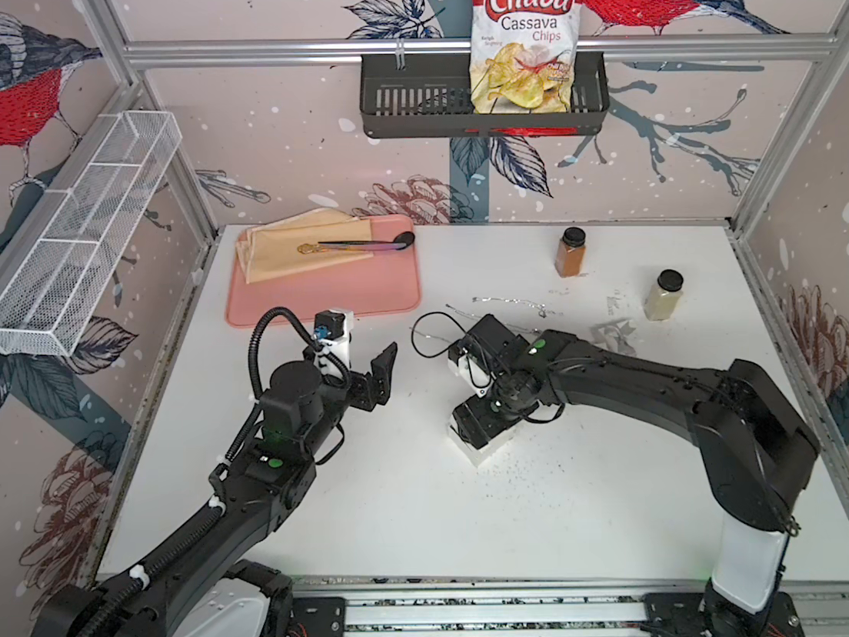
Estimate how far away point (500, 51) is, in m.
0.878
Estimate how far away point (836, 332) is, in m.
0.971
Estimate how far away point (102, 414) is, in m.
0.914
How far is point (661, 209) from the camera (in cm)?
124.7
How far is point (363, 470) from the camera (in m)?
0.899
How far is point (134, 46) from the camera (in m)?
0.939
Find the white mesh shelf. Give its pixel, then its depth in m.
(81, 227), 0.801 m
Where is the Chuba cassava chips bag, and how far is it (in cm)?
(526, 5), 84.5 cm
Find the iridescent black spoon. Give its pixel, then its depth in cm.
(406, 240), 118.9 cm
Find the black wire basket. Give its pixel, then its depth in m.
(404, 95), 0.955 m
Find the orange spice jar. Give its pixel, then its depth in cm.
(570, 256), 110.4 cm
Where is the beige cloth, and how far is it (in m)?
(268, 251), 1.185 m
